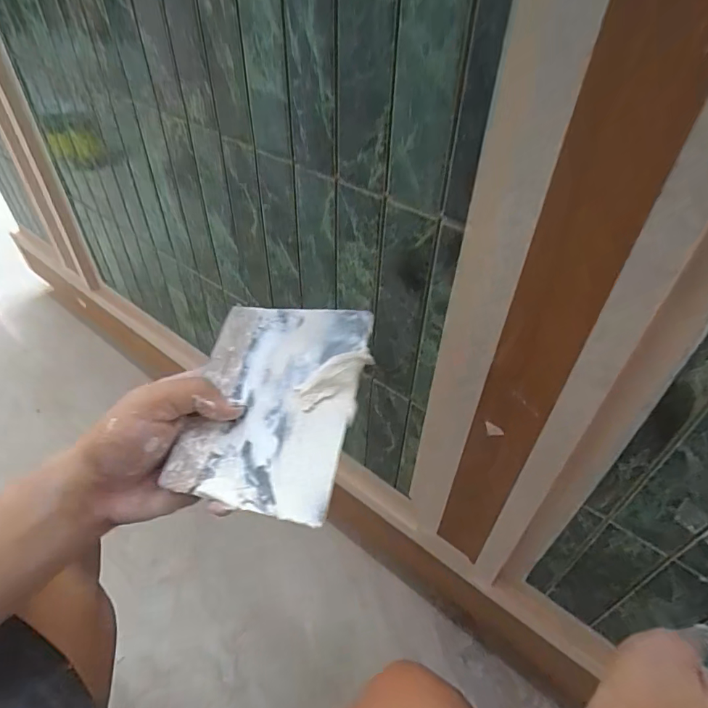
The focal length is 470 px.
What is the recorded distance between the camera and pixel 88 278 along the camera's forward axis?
0.85 metres

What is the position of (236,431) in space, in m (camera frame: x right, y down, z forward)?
(-0.070, 0.046, 0.279)

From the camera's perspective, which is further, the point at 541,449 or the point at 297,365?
the point at 541,449

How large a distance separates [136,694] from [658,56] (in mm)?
770

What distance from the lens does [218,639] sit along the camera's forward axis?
0.61 meters

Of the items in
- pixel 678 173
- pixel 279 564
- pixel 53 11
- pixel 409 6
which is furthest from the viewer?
pixel 279 564

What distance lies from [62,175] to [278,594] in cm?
69.0

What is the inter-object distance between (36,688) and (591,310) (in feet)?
1.44

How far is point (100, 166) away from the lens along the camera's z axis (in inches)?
23.88

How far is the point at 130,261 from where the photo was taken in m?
0.72

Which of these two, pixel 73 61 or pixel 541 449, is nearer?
pixel 541 449

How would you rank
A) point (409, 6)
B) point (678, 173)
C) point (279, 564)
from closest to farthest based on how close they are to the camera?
point (678, 173)
point (409, 6)
point (279, 564)

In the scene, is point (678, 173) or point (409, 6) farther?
point (409, 6)

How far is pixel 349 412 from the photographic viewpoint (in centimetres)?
27.7

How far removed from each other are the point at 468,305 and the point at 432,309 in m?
0.04

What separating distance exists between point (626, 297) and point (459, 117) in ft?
0.48

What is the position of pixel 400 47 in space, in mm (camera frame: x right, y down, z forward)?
(29, -190, 289)

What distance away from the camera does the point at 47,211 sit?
778 mm

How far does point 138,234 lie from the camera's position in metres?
0.66

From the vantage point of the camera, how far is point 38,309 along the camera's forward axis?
1.11m

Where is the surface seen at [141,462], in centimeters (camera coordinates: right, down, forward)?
(-12.0, 6.1, 26.2)

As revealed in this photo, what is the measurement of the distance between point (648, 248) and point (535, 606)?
16.80 inches

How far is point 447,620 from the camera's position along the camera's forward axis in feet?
2.14
